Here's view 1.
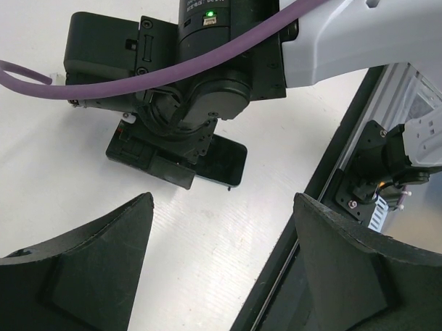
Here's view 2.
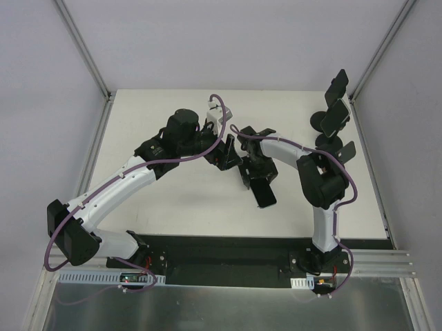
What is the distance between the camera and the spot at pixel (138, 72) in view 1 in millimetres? I'd say 188 mm.
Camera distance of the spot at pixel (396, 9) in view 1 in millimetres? That's 130 mm.
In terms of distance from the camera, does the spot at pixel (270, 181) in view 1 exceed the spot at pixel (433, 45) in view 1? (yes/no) yes
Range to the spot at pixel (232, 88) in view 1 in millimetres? I'd say 159 mm.
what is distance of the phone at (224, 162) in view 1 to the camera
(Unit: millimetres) The camera is 430 mm from the phone at (224, 162) in view 1.
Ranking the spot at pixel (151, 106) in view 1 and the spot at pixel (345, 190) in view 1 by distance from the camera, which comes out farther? The spot at pixel (345, 190) in view 1 is more distant.
